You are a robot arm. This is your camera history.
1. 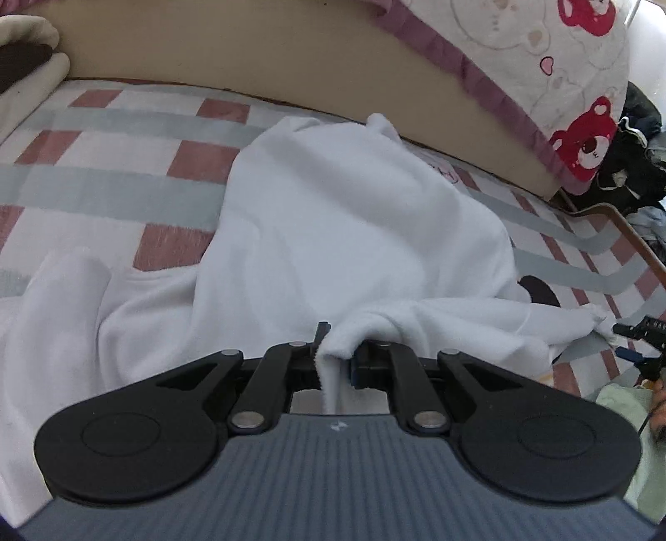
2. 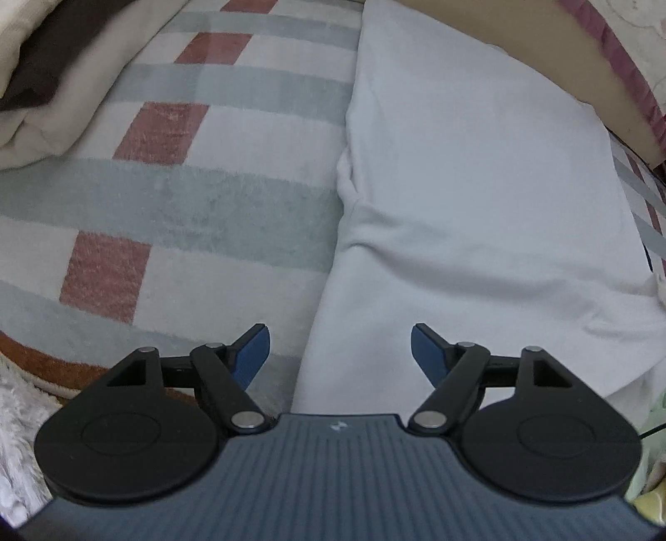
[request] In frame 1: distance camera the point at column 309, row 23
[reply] about 336 mm
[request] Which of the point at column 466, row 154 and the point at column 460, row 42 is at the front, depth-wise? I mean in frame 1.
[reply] the point at column 460, row 42
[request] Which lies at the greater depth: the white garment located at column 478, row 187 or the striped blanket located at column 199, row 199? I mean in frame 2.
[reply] the white garment
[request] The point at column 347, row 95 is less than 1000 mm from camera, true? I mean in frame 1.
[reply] yes
